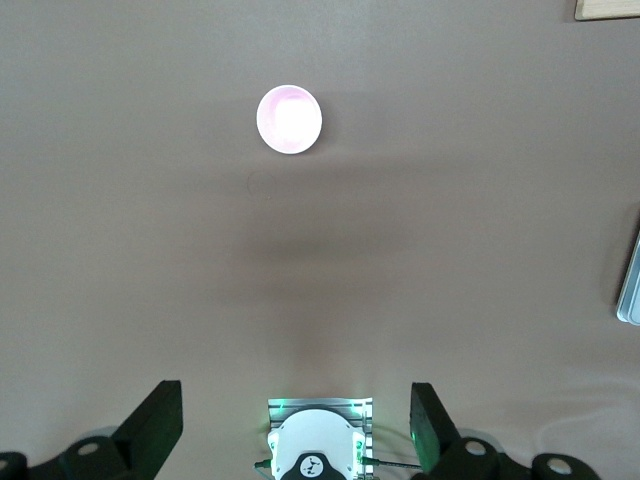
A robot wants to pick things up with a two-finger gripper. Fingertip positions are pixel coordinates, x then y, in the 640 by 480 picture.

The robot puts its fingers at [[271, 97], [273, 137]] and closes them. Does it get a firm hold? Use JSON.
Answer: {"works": false, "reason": "too_narrow"}

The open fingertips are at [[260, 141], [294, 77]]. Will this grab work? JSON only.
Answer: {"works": true}

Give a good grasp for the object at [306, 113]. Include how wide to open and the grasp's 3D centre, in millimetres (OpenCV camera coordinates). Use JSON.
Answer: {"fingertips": [[265, 90], [301, 154]], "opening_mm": 90, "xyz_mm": [-50, -155, 496]}

